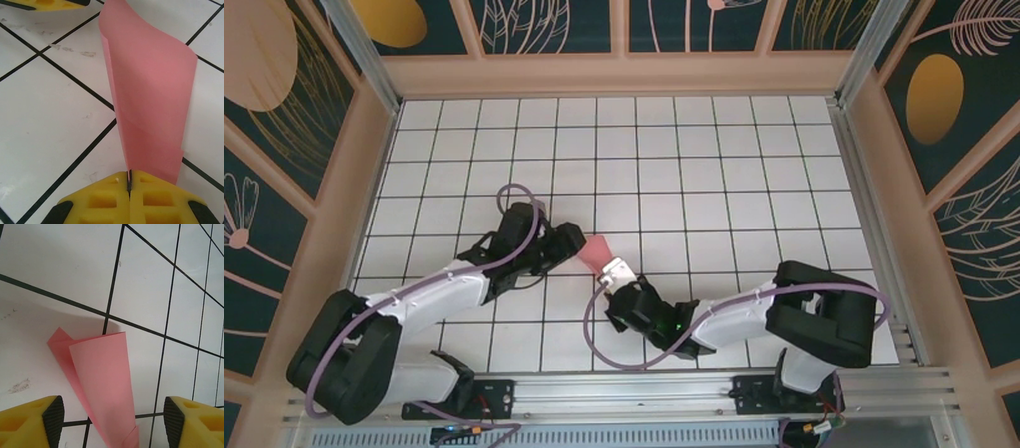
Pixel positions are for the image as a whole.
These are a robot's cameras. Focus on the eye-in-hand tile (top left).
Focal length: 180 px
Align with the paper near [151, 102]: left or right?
right

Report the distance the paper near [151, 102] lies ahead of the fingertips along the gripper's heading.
0.068 m

